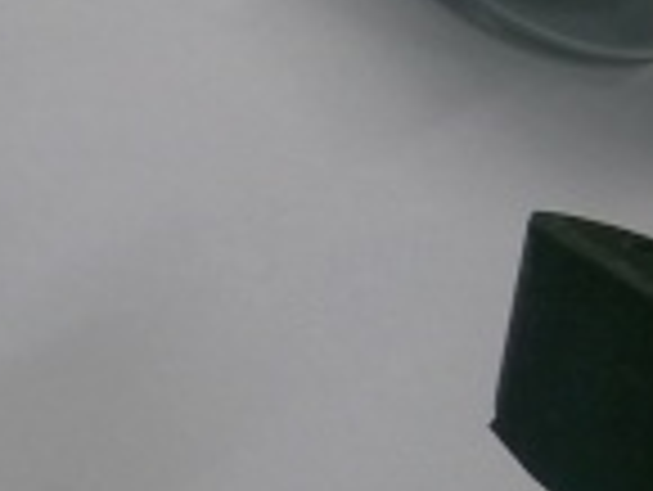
how much farther is pixel 452,222 compared to pixel 560,326
=> 0.143 m
i need the depth for pixel 385,326
=> 0.221 m
Estimate the real-world distance between pixel 186,204 and pixel 430,195.
=> 0.065 m
